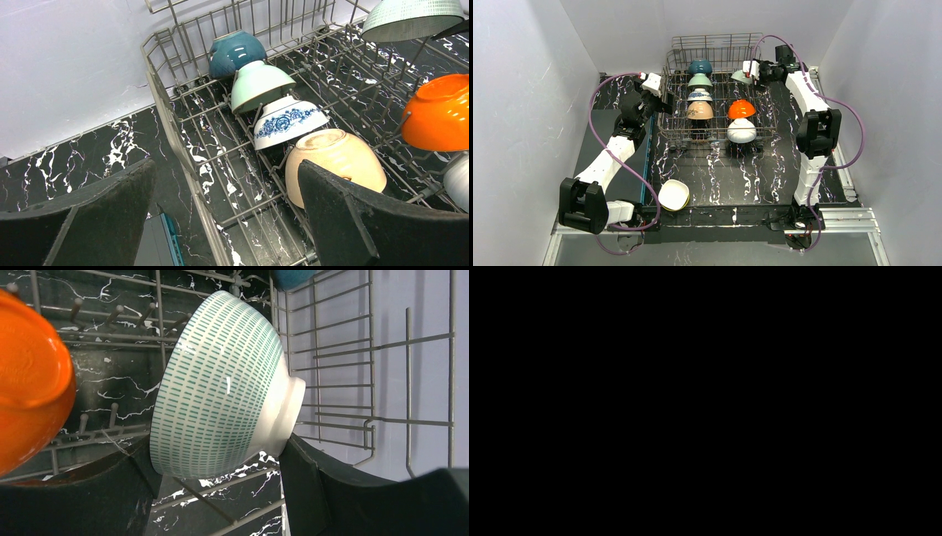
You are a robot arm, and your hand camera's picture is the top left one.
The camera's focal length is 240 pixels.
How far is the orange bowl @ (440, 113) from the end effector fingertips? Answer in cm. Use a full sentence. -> The straight-line distance between the gripper tips and the orange bowl @ (440, 113) is 28.3 cm.
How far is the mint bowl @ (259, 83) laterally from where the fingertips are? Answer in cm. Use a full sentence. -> For the fingers to line up with the mint bowl @ (259, 83), the hand should shift 4.7 cm to the right.
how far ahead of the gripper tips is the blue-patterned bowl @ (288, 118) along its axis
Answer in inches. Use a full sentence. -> For the fingertips to be even with the blue-patterned bowl @ (288, 118), the arm must advance 5.5 in.
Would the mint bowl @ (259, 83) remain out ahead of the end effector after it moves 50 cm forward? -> No
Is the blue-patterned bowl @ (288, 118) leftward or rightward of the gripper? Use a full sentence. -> Relative to the gripper, the blue-patterned bowl @ (288, 118) is on the right.
